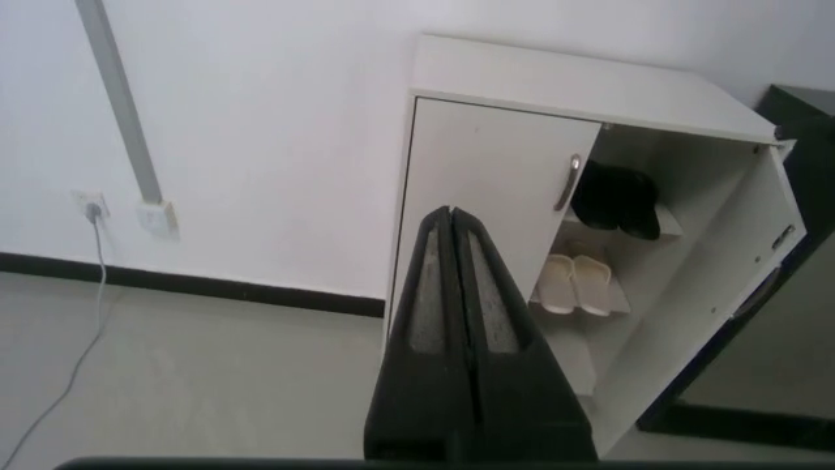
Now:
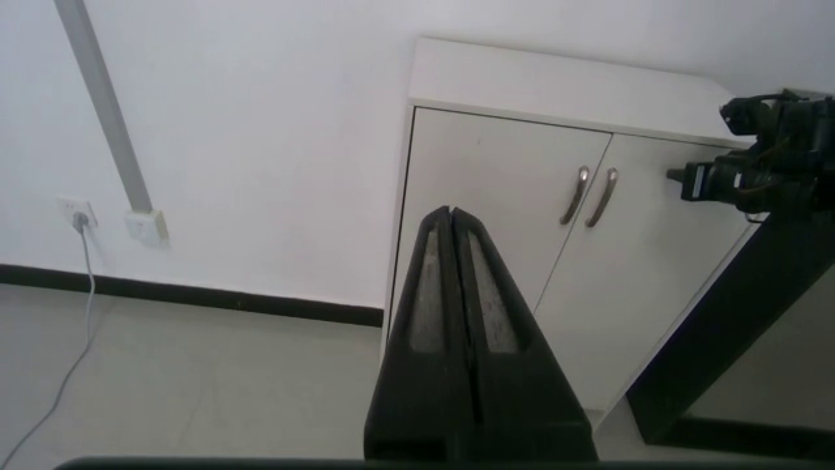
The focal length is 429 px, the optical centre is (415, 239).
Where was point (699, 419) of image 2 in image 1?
[693, 406]
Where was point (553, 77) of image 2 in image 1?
[548, 72]
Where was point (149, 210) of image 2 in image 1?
[159, 201]
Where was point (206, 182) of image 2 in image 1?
[215, 174]
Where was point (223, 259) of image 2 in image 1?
[230, 250]
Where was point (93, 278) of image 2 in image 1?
[104, 268]
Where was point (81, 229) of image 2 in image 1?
[94, 219]
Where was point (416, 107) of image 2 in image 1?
[417, 97]
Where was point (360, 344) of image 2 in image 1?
[362, 335]
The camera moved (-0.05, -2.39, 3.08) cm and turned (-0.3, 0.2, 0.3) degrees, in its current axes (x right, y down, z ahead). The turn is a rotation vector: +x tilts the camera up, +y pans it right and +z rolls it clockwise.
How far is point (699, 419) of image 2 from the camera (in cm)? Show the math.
In image 1: (693, 406)
Lens distortion: small
With the camera's turn undone = (693, 406) rotated by (0.3, -0.2, -0.3) degrees = (691, 402)
Shift in y = 402 − 419 = -17 px
Pixels from centre = 402 − 239 = 163 px
Depth = (focal length × move down − pixels from centre × move ahead) ÷ shift = (429 × (-2.39) − 163 × 3.08) ÷ (-17) = (-1025.31 − 502.04) ÷ (-17) = -1527.35 ÷ (-17) = 89.8 cm
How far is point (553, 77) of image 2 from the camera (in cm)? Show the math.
In image 1: (548, 72)
Lens distortion: small
With the camera's turn undone = (548, 72) rotated by (0.3, -0.2, -0.3) degrees = (546, 69)
Shift in y = 69 − 77 = -8 px, too small to triangulate
Estimated depth ≈ 60.3 cm
